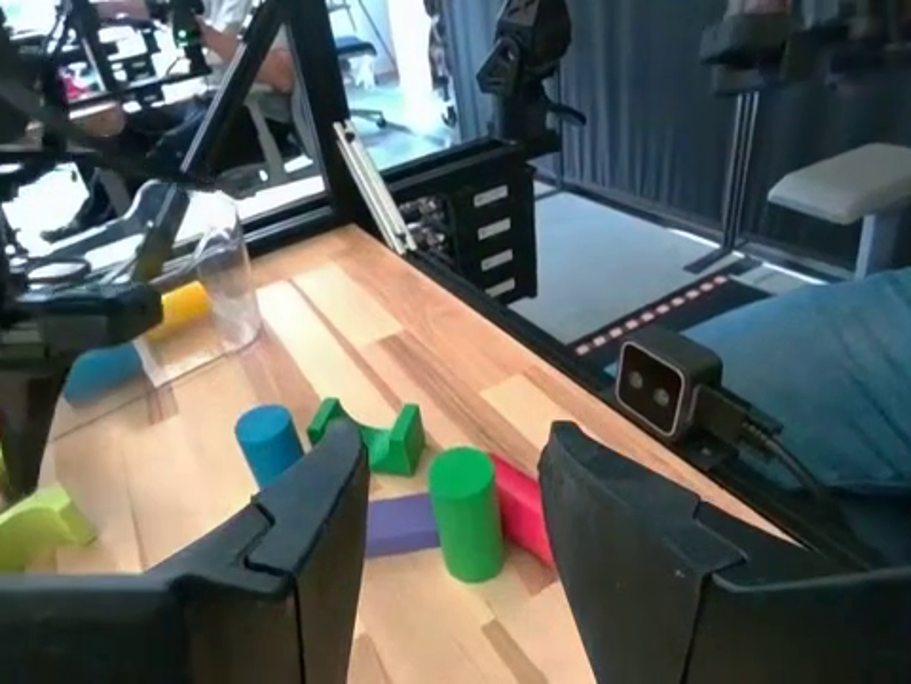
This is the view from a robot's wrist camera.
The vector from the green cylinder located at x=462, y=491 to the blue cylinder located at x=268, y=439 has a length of 10.3 cm.
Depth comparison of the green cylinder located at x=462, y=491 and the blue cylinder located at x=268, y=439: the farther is the blue cylinder.
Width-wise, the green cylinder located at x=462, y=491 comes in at 2.7 cm.
